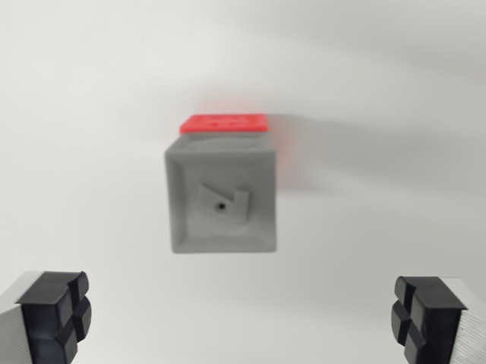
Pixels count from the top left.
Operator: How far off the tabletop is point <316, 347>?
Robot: Its height is 0.0 centimetres.
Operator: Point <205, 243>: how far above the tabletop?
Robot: Its height is 10.5 centimetres.
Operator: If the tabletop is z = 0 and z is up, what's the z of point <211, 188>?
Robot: It's 10.4 centimetres up.
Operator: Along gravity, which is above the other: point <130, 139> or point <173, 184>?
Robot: Point <173, 184> is higher.
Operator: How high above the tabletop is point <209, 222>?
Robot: It's 10.4 centimetres up.
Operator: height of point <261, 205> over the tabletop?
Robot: It's 10.3 centimetres up.
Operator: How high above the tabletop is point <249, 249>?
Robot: Its height is 10.5 centimetres.
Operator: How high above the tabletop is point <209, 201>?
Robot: It's 10.4 centimetres up.
